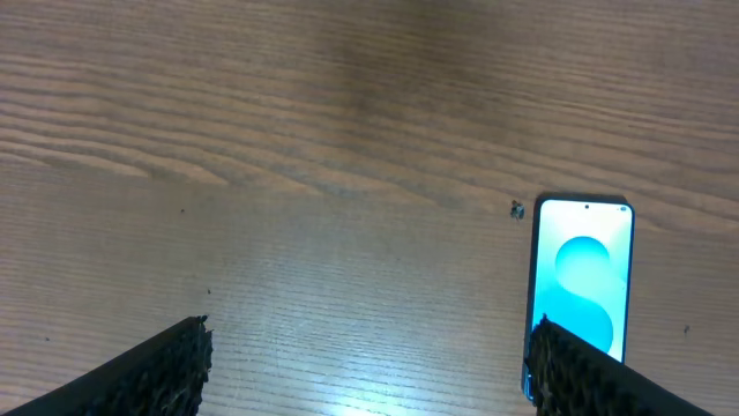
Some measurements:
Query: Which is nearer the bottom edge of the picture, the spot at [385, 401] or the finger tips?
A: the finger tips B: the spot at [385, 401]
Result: B
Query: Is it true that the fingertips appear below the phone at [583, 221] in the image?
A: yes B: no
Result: A
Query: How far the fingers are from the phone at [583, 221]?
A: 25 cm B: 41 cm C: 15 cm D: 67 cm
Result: A
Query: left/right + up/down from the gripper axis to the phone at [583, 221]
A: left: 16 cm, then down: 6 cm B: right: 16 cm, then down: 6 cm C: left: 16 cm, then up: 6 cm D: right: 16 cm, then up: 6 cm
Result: B
